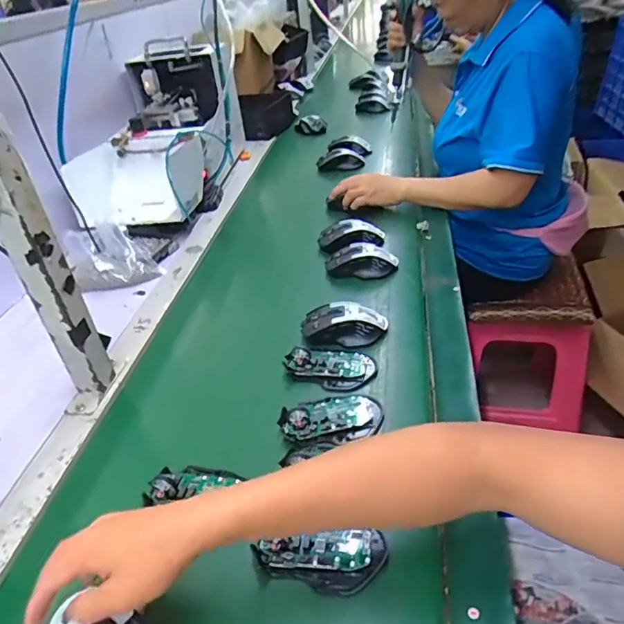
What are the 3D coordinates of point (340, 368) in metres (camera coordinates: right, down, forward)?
(0.035, 0.071, 0.648)

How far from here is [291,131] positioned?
152.4cm

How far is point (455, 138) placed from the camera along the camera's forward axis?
98.0 centimetres

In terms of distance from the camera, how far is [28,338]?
80.7 centimetres

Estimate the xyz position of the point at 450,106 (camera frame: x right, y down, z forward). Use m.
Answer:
(0.283, -0.419, 1.045)

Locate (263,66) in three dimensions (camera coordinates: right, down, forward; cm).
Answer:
(-16.7, -83.8, 174.9)

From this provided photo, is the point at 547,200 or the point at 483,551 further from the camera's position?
the point at 547,200

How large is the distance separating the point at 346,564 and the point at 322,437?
14.6 cm

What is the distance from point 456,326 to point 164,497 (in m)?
0.431

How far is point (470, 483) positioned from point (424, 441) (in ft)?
0.142

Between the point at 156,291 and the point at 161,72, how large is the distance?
2.134 feet

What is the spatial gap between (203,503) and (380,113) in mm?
1507

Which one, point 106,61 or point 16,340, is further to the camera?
point 106,61

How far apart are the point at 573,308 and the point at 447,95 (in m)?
0.626

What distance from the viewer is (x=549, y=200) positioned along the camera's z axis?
100.2 centimetres

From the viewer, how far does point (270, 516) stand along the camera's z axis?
373 millimetres

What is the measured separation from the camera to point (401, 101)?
48.22 inches

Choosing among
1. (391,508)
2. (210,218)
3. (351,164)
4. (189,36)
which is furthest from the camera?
(189,36)

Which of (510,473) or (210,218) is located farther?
(210,218)

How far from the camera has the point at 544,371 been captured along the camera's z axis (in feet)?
5.177

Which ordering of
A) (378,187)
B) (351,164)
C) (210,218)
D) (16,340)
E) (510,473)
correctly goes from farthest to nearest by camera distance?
(351,164), (210,218), (378,187), (16,340), (510,473)

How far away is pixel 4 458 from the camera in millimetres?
596

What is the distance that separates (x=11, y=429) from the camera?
2.101 feet
